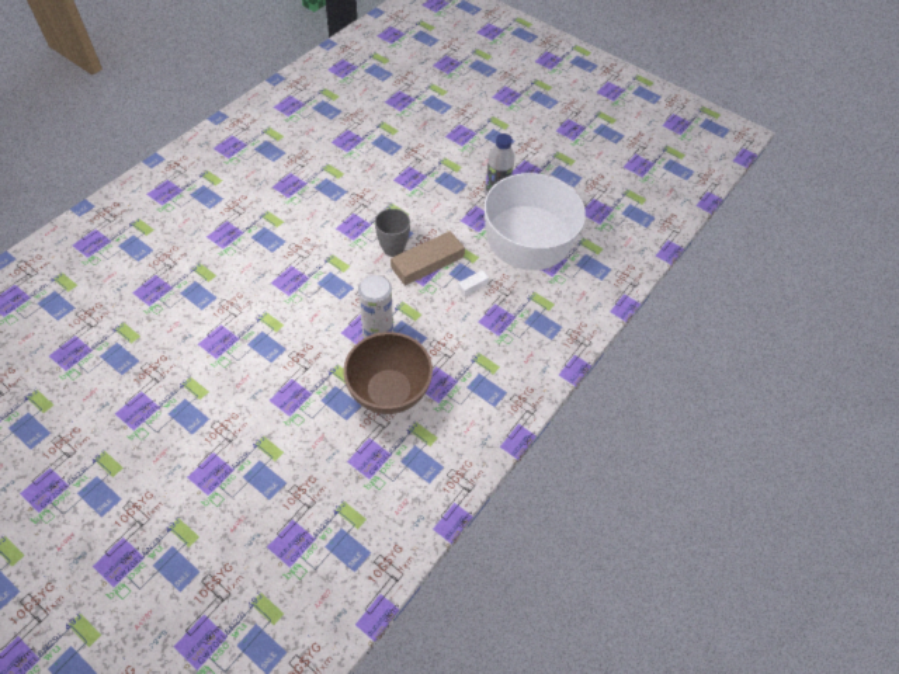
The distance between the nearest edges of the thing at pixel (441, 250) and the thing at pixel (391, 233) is 1.0 cm.
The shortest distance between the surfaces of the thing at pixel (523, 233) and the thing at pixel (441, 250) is 5.0 cm.
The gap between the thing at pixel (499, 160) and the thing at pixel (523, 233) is 1.2 cm.
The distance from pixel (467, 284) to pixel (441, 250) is 8.3 cm.
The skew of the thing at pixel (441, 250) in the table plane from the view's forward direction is 53 degrees.
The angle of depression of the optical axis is 57 degrees.
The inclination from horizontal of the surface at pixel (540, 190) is 81 degrees.
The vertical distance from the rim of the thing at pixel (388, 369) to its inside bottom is 6.2 cm.
